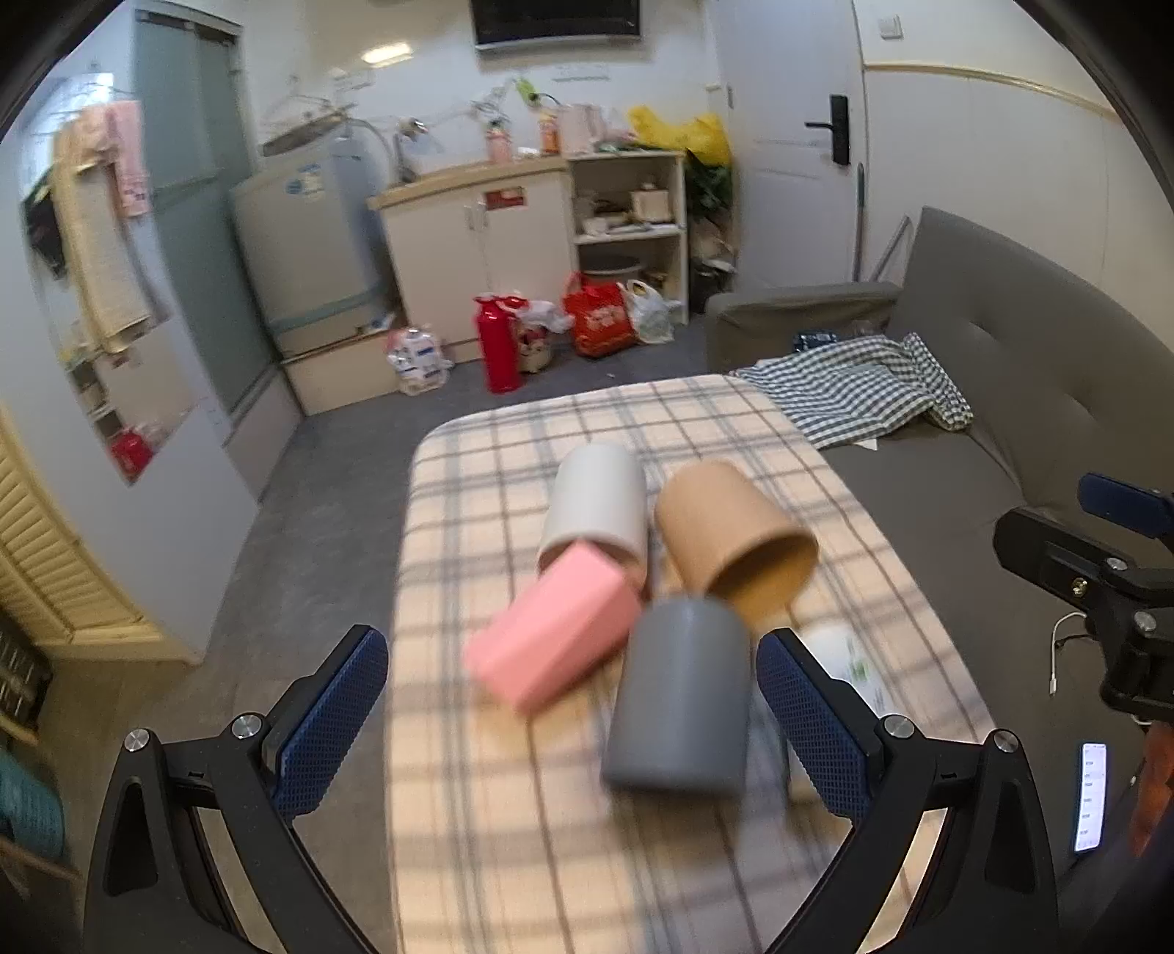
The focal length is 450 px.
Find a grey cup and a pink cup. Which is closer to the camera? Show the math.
Grey cup: at (682, 700), depth ≈ 18.6 cm
Pink cup: at (572, 617), depth ≈ 23.6 cm
Depths: 18.6 < 23.6
Closer to the camera: grey cup
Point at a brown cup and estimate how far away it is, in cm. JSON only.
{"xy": [735, 548], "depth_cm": 22.9}
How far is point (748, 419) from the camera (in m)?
0.443
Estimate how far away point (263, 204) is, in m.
1.079
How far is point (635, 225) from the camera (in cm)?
163.9
